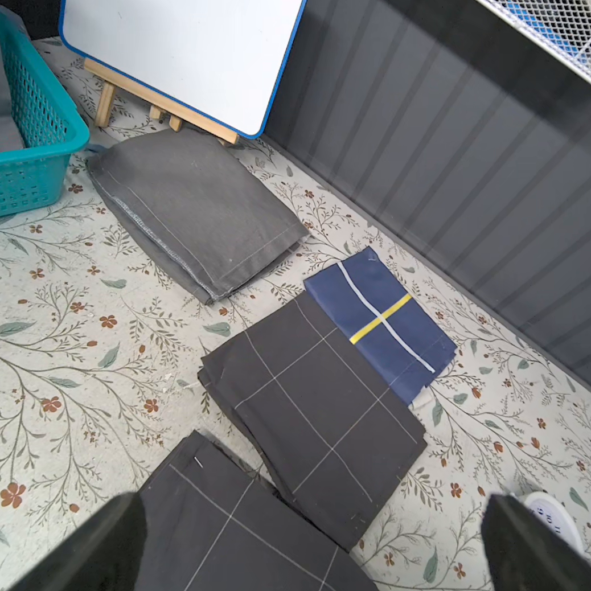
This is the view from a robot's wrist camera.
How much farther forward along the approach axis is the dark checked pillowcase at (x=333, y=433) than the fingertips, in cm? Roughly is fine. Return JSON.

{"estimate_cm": 26}

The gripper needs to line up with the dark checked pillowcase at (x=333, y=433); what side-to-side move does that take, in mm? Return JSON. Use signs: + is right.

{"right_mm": 13}

